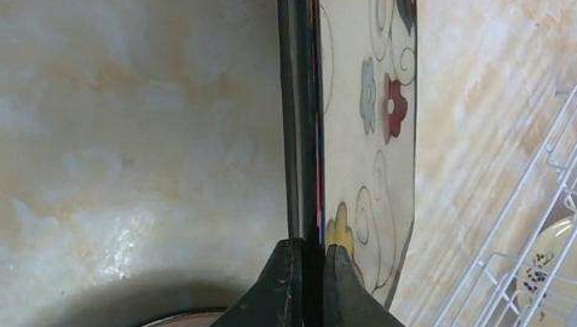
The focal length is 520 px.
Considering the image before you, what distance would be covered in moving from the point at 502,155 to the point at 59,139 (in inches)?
12.89

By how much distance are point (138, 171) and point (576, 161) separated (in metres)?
0.422

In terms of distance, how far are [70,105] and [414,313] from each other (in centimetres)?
28.1

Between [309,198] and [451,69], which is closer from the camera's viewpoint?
[309,198]

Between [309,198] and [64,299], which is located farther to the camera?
[64,299]

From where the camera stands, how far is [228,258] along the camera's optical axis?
27.5 centimetres

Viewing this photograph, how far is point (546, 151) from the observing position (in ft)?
1.484

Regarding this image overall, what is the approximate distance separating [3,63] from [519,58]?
35.0 cm

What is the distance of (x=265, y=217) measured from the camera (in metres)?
0.285

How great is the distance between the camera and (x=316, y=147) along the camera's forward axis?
12.8 cm

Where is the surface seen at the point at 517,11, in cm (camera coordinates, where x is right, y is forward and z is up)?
(17.0, 38.4, 11.2)

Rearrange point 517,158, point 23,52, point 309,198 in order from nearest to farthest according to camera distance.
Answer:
1. point 309,198
2. point 23,52
3. point 517,158

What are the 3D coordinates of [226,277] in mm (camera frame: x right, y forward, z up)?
(-32, 277, -61)

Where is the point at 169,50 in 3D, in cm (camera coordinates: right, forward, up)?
(-5.2, 23.7, 5.0)

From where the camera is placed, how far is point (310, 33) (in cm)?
12.3

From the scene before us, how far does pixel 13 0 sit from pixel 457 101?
0.275 meters

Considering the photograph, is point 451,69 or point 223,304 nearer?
point 223,304

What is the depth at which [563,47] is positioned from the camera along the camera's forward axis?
0.433m

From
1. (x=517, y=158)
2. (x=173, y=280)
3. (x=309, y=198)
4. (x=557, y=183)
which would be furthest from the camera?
(x=557, y=183)

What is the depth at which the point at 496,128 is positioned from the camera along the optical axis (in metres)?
0.398

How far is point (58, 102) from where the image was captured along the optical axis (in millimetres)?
214

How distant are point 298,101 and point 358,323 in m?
0.058

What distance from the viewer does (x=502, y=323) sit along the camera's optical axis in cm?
46.5
